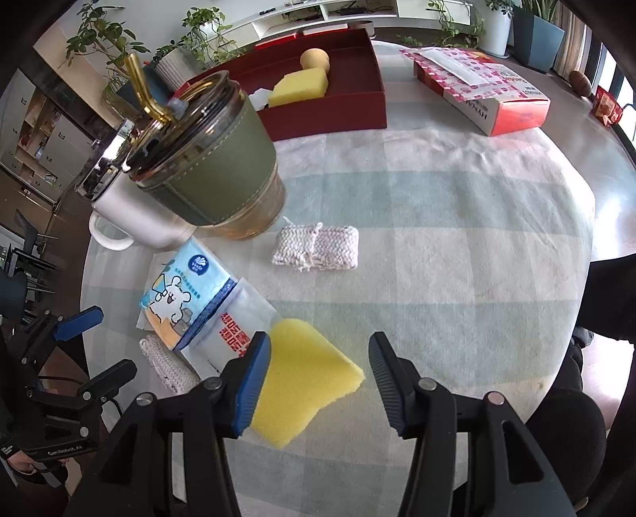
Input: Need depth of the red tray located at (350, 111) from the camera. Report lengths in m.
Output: Somewhere near 0.178 meters.
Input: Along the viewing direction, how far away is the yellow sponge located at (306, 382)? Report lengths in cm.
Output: Roughly 12.8 centimeters.
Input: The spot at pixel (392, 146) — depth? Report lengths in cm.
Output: Around 18.3 centimeters.
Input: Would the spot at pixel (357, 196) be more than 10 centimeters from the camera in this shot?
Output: Yes.
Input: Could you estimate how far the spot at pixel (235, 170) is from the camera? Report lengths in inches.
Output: 4.7 inches from the camera.
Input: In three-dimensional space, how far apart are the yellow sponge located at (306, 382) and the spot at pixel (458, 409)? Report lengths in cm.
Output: About 8.4 centimeters, straight-line.
